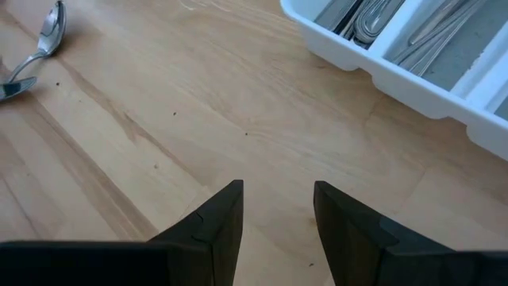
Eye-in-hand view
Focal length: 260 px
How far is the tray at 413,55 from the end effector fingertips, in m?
about 0.122 m
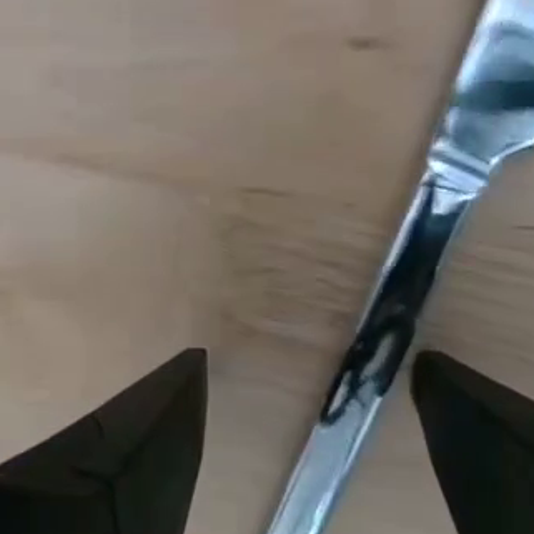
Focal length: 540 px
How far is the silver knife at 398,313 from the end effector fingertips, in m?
about 0.020 m
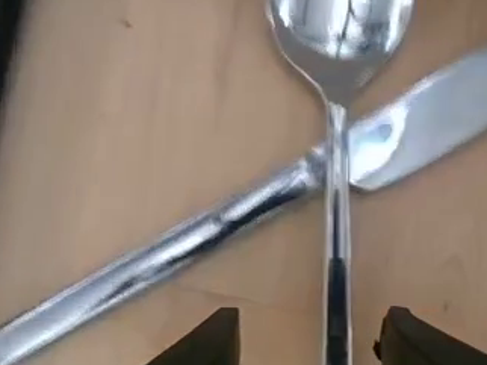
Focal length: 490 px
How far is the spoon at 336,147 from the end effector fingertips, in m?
about 0.056 m
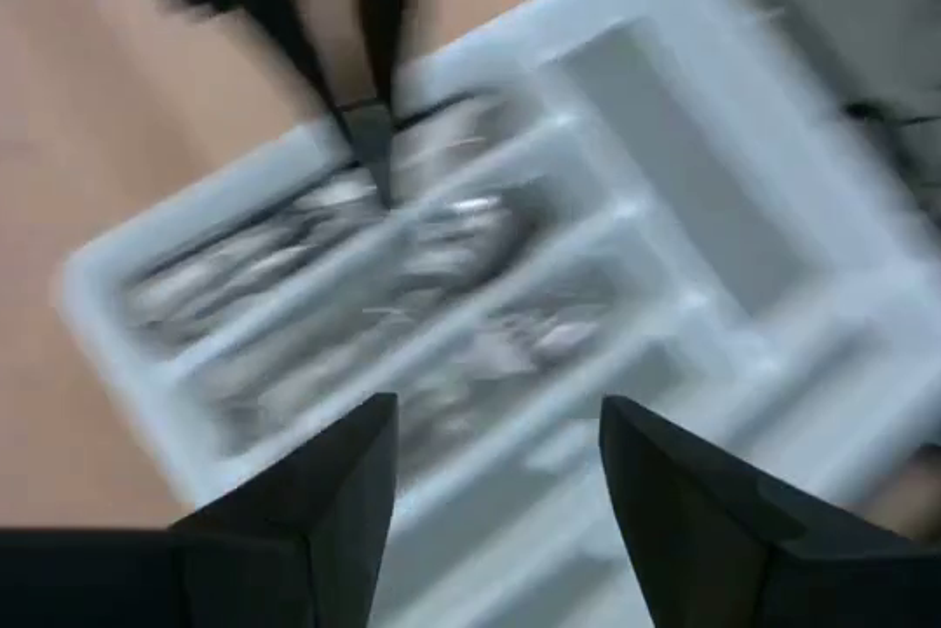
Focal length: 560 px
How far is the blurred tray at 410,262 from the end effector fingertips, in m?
about 0.192 m
